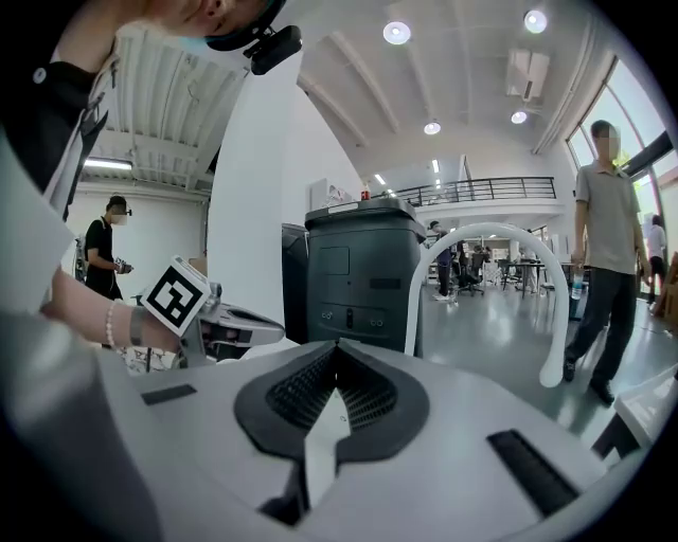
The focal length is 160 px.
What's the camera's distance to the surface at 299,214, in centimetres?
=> About 191.0 cm
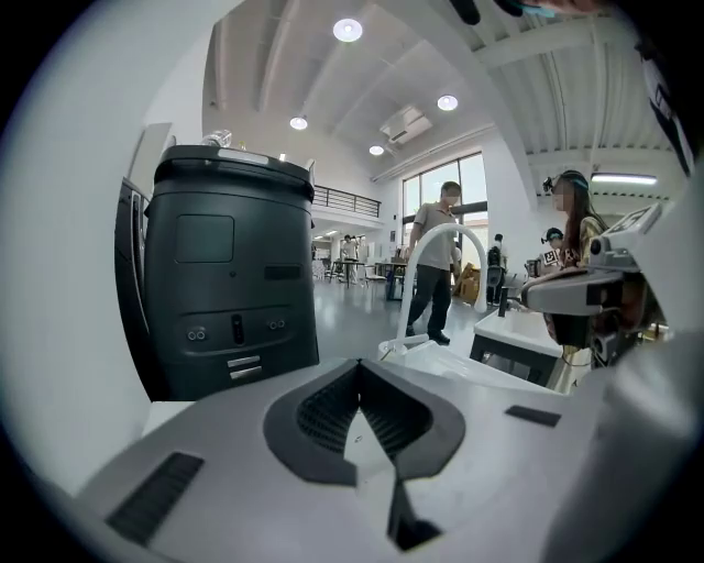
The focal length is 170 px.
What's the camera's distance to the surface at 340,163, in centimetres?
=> About 521.0 cm
